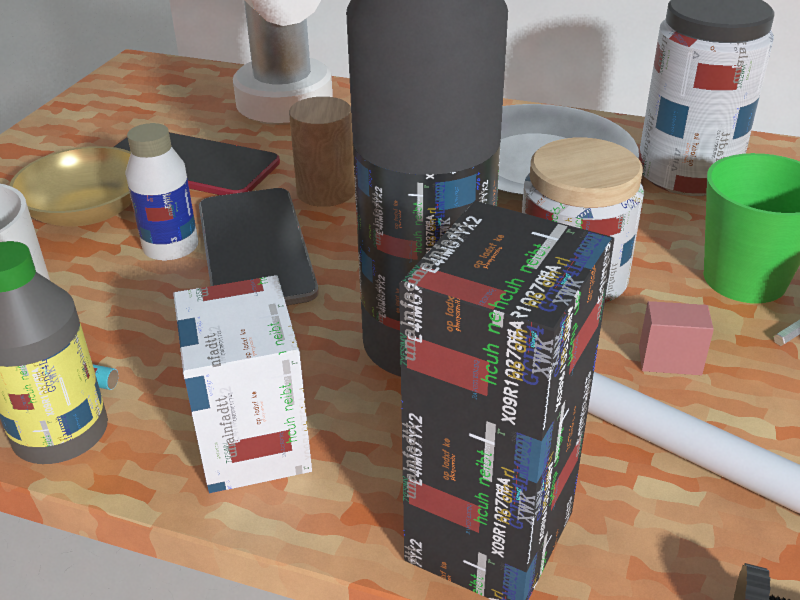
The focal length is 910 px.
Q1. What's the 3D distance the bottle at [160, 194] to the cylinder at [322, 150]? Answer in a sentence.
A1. That's roughly 13.9 cm.

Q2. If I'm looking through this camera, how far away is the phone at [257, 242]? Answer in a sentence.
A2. The phone at [257, 242] sits about 71.9 cm away.

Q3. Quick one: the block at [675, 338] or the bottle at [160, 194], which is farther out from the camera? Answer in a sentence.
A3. I'd go with the bottle.

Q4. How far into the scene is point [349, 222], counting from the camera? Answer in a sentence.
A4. I'd say 75.6 cm.

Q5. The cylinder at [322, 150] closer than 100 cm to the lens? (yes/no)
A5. yes

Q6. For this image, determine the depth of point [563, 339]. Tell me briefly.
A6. Somewhere near 36.6 cm.

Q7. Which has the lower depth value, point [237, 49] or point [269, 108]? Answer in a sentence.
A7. The nearer one is point [269, 108].

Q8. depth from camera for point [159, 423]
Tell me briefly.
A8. Roughly 57.3 cm.

